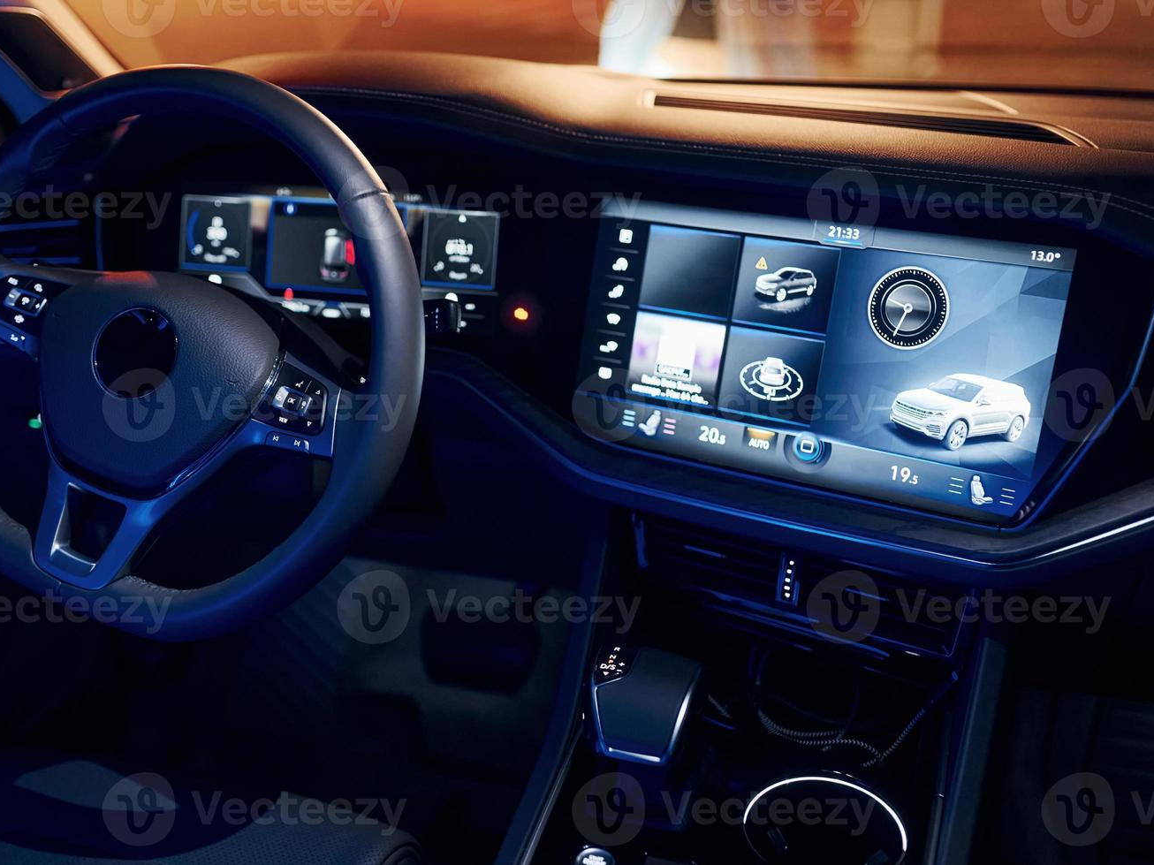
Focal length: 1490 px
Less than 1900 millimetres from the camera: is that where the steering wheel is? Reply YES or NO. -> YES.
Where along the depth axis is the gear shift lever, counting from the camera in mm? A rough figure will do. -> Roughly 1122 millimetres.
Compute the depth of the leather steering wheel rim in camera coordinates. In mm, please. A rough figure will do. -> Roughly 944 millimetres.
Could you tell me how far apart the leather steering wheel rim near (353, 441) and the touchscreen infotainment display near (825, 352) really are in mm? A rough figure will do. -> Roughly 356 millimetres.
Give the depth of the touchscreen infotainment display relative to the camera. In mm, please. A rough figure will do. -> Roughly 1065 millimetres.
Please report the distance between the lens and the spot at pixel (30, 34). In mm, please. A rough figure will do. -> Roughly 1231 millimetres.
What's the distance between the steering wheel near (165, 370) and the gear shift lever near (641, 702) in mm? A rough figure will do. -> Roughly 434 millimetres.
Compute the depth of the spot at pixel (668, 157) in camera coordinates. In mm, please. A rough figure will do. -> Roughly 1064 millimetres.
